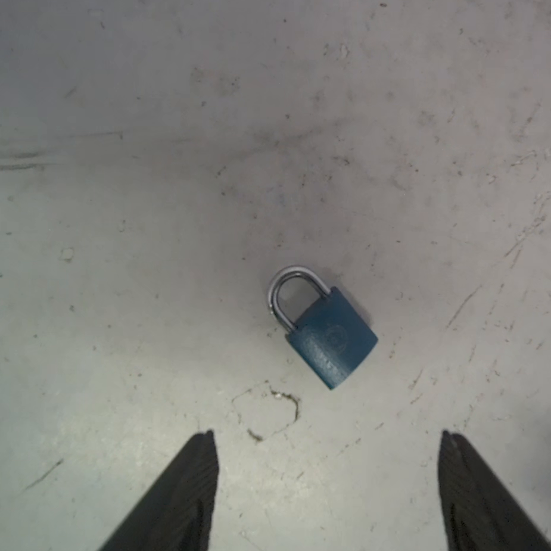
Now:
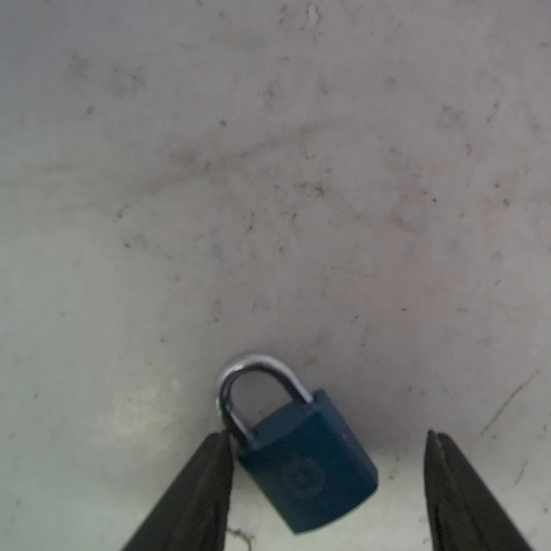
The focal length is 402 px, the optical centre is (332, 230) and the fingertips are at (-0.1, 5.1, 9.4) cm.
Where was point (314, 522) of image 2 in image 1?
[343, 372]
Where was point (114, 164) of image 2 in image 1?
[217, 139]
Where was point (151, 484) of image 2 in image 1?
[231, 362]
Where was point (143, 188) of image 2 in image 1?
[235, 156]
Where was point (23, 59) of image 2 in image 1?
[162, 68]
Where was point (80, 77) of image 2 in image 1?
[198, 82]
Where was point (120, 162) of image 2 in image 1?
[221, 138]
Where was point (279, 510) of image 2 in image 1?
[322, 371]
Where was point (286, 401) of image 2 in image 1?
[316, 297]
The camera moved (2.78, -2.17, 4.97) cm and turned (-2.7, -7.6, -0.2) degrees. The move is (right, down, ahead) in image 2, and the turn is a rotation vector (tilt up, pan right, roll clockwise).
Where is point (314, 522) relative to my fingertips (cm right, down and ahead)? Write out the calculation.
Same point in image 1: (343, 372)
Lens distortion: small
With the camera's turn undone = (343, 372) rotated by (2.7, 7.6, 0.2) degrees = (396, 353)
Shift in y = 353 - 522 = -169 px
Pixels from centre = 353 - 230 = 123 px
Depth = (focal length * move down - pixels from centre * move ahead) / shift = (402 * (-2.17) - 123 * 4.97) / (-169) = (-872.34 - 611.31) / (-169) = -1483.65 / (-169) = 8.8 cm
Right of the camera ~ -0.4 cm
Down from the camera ~ 6.0 cm
Offset = (right, down, depth) - fingertips = (-0.4, 6.0, 8.8) - (-0.1, 5.1, 9.4) = (-0.3, 0.9, -0.6) cm
Between the fingers? yes
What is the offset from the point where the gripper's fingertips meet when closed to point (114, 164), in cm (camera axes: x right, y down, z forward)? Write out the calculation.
Same point in image 1: (217, 139)
Lens distortion: small
With the camera's turn undone = (217, 139) rotated by (2.7, 7.6, 0.2) degrees = (272, 121)
Shift in x = 272 - 114 = 158 px
Pixels from centre = 272 - 332 = -60 px
Depth = (focal length * move right - pixels from centre * move ahead) / shift = (402 * 2.78 - (-60) * 4.97) / 158 = (1117.56 - (-298.2)) / 158 = 1415.76 / 158 = 9.0 cm
Right of the camera = (x - centre x) * depth / focal length = (114 - 332) * 9.0 / 402 = -4.9 cm
Down from the camera = (y - centre y) * depth / focal length = (164 - 230) * 9.0 / 402 = -1.5 cm
Offset = (right, down, depth) - fingertips = (-4.9, -1.5, 9.0) - (-0.1, 5.1, 9.4) = (-4.8, -6.6, -0.4) cm
Between the fingers? no
